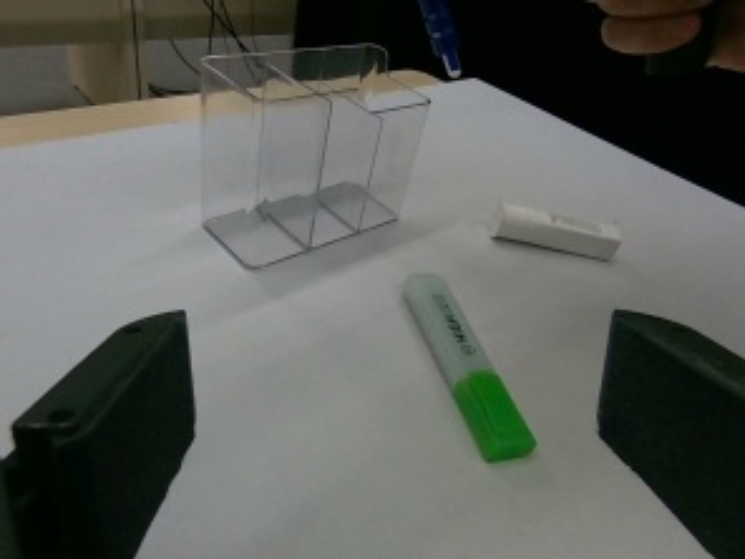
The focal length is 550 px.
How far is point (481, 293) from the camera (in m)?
0.341
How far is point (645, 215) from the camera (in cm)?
46.1
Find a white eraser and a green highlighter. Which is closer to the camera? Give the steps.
White eraser: at (527, 225), depth ~ 37.7 cm
Green highlighter: at (504, 436), depth ~ 24.2 cm
Compare the depths: 24.2 < 37.7
Closer to the camera: green highlighter
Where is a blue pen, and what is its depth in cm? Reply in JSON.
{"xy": [441, 33], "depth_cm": 23.5}
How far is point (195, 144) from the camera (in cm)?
42.7
